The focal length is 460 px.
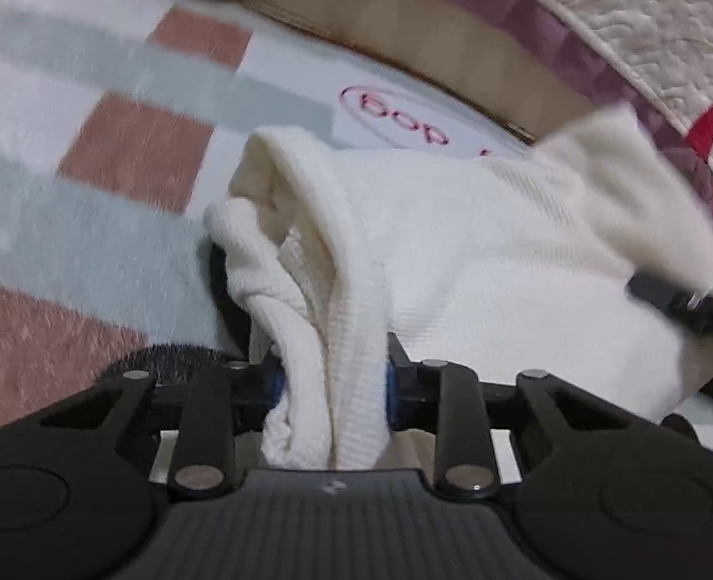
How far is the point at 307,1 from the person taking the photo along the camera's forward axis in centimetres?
34.6

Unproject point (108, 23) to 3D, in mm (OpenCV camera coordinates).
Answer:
(-172, -181, 246)

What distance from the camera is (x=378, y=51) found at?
0.39m

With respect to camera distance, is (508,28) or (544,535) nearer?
(544,535)

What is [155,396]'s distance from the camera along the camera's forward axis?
0.09m

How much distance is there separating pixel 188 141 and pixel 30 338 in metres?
0.14

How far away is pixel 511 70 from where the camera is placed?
1.301ft

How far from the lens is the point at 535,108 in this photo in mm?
432

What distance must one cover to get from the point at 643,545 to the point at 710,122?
558 mm

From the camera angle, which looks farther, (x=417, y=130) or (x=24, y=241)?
(x=417, y=130)

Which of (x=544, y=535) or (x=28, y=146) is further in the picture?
(x=28, y=146)

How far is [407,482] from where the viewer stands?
6.6 centimetres

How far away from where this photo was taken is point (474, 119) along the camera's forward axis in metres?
0.41

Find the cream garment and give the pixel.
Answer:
(451, 250)

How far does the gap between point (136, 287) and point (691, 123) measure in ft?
1.88

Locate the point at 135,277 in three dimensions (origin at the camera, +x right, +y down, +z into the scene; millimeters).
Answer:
(-93, -3, 180)

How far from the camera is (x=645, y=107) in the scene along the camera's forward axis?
405mm

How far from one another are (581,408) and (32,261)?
198 mm
